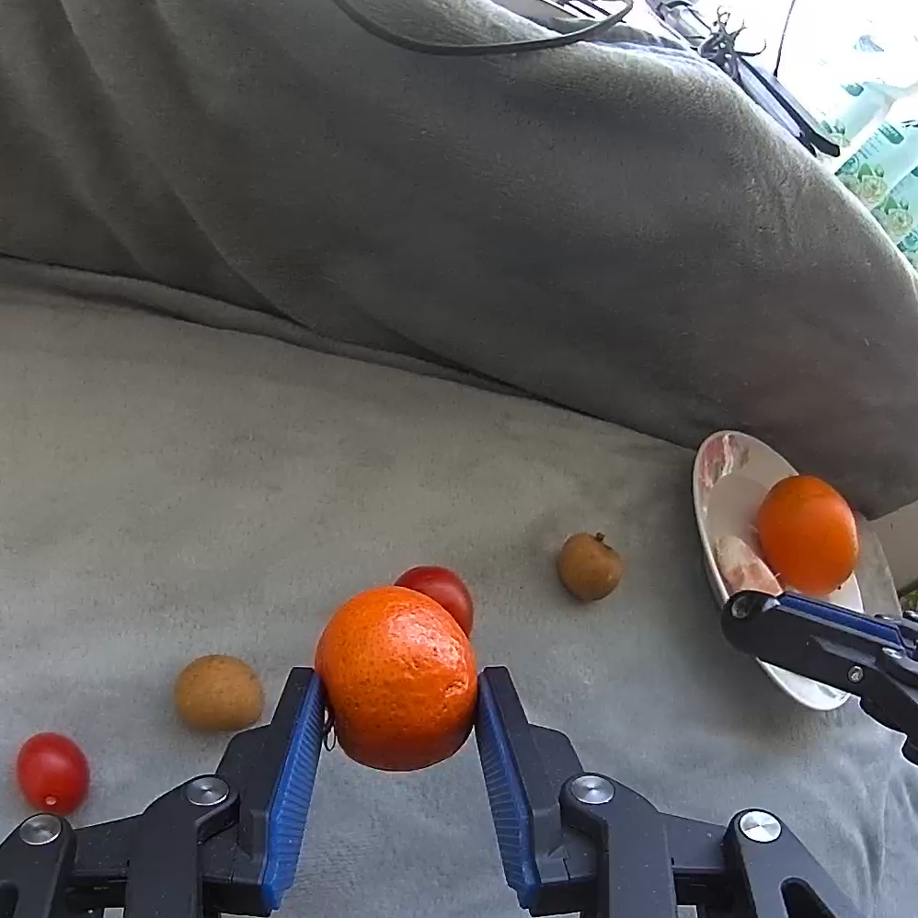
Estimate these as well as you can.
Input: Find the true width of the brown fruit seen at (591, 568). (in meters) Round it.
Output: 0.03 meters.
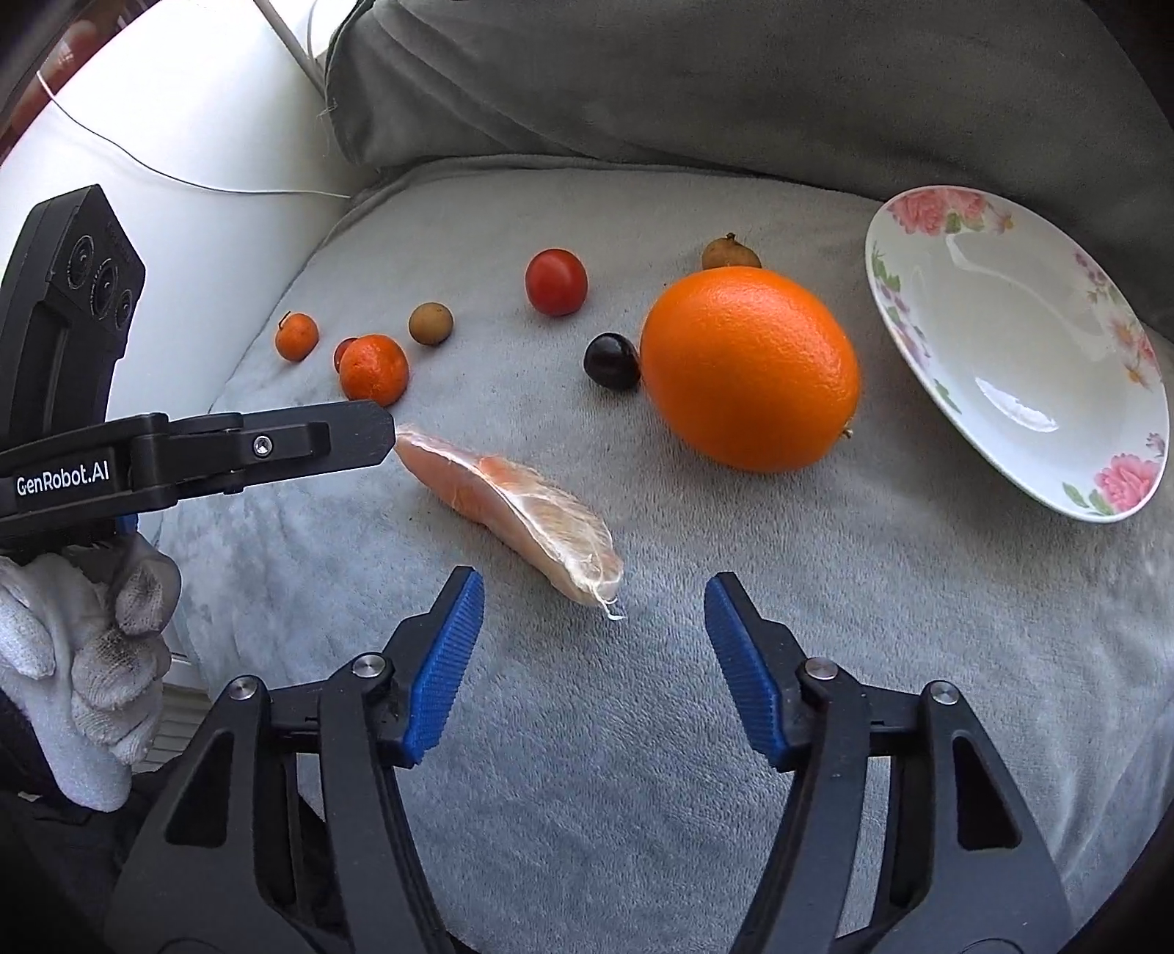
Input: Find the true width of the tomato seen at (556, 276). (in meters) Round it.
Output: 0.03 meters.
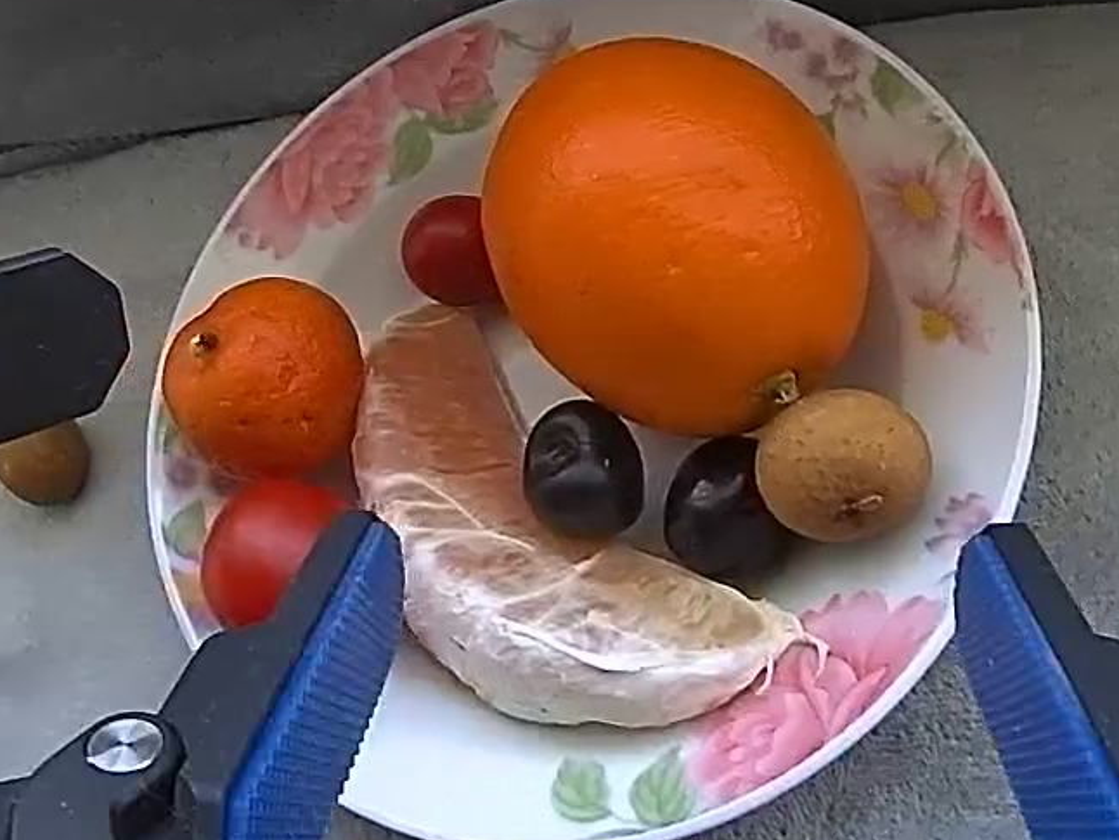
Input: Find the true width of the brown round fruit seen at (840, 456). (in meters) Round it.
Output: 0.03 meters.
